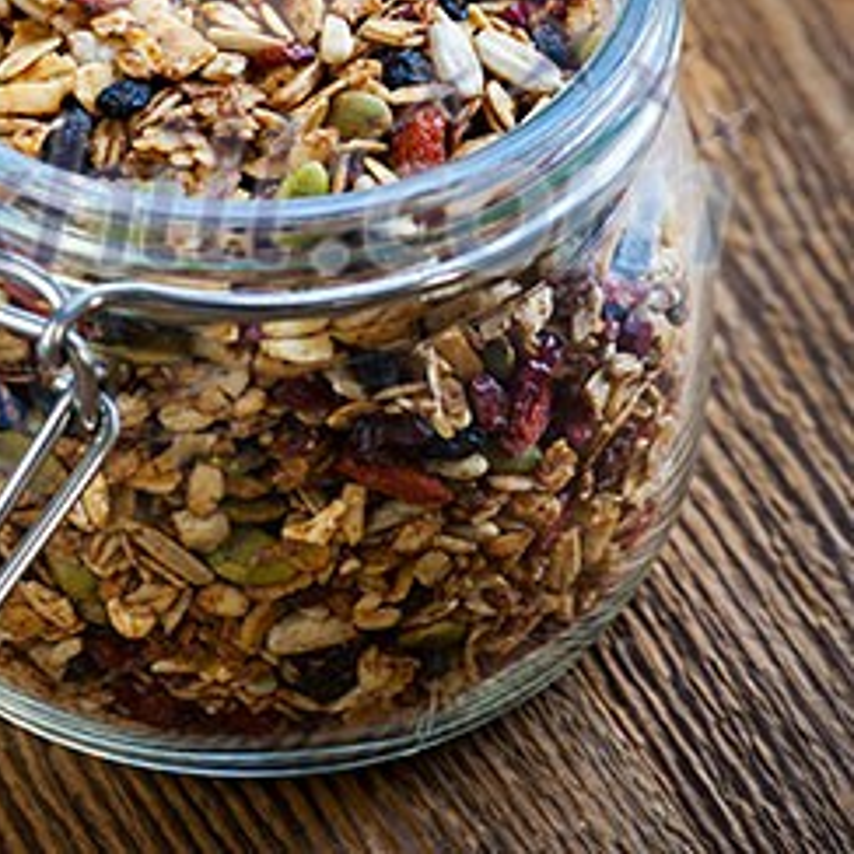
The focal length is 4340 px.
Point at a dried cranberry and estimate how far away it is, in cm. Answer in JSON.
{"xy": [397, 481], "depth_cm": 52.3}
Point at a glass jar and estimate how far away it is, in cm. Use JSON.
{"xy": [246, 348], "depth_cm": 51.6}
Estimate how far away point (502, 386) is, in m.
0.53
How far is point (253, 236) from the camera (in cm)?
50.7
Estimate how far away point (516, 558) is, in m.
0.54
